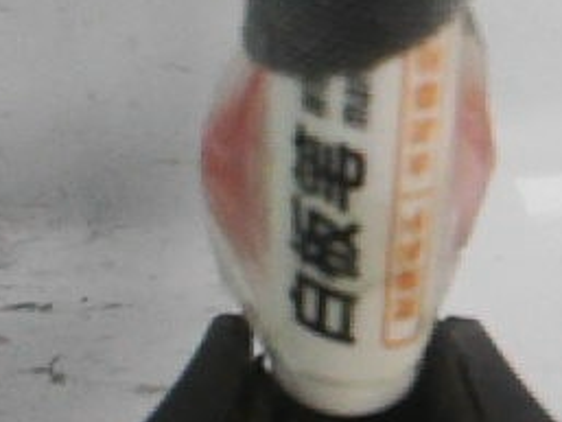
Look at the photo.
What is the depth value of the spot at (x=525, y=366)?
The spot at (x=525, y=366) sits about 0.216 metres away.

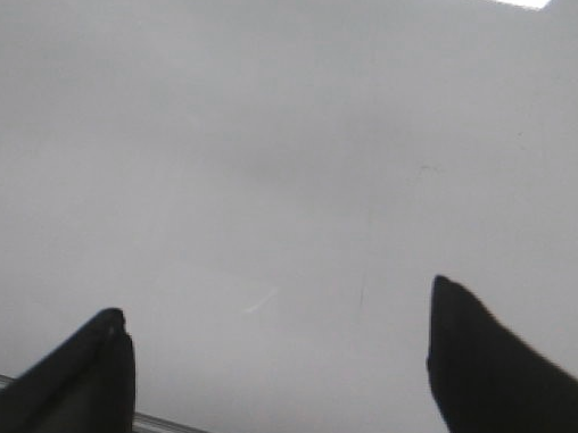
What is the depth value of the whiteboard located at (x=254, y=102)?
The whiteboard located at (x=254, y=102) sits about 0.341 metres away.

